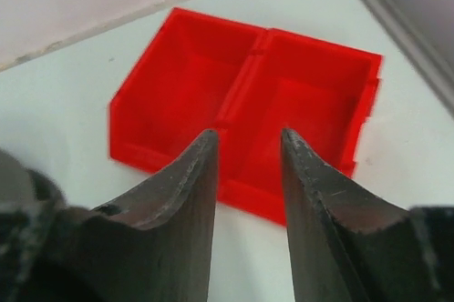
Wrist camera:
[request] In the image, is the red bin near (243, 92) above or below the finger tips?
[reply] above
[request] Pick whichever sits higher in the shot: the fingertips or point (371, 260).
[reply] the fingertips
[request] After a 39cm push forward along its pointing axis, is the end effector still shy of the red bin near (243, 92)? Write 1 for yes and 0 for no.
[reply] 0
